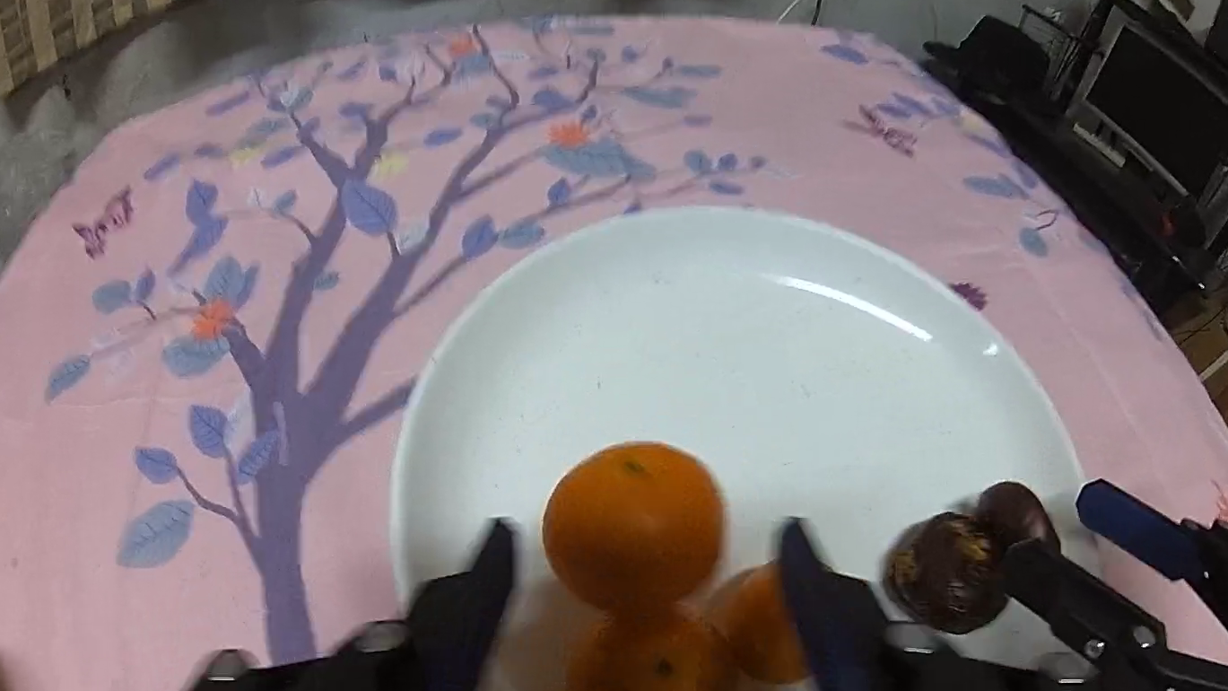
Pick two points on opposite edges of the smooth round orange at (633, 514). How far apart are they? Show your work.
Real size ≈ 3.7 cm
Edges: (630, 612), (636, 443)
Size in the image = √((636 − 630)² + (612 − 443)²) = 169 px
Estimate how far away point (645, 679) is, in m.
0.118
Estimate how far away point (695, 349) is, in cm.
22.3
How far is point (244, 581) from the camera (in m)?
0.148
